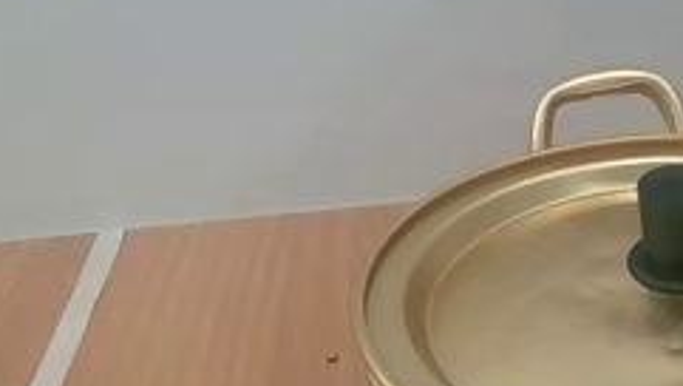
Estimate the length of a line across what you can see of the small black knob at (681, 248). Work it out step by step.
Real size ≈ 3.2 cm
Edge pixels: (681, 166), (681, 293)
Apparent size = 293 − 166 = 127 px
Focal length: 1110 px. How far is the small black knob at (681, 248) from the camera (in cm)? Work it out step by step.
Distance from the camera = focal length × real size ÷ apparent size = 1110 × 3.2 ÷ 127 = 28.0 cm
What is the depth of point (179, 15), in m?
0.448
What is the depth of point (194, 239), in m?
0.486
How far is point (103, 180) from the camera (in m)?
0.485
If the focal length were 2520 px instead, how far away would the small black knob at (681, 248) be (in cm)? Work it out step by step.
Distance from the camera = focal length × real size ÷ apparent size = 2520 × 3.2 ÷ 127 = 63.5 cm
